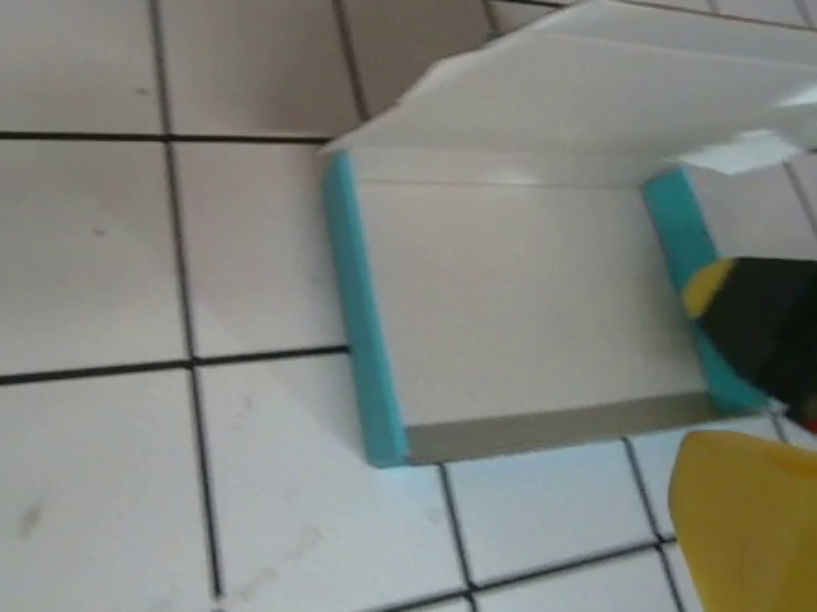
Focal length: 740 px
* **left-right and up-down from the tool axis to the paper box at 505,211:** Right: 101 mm and down: 101 mm.
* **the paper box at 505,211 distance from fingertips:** 301 mm.
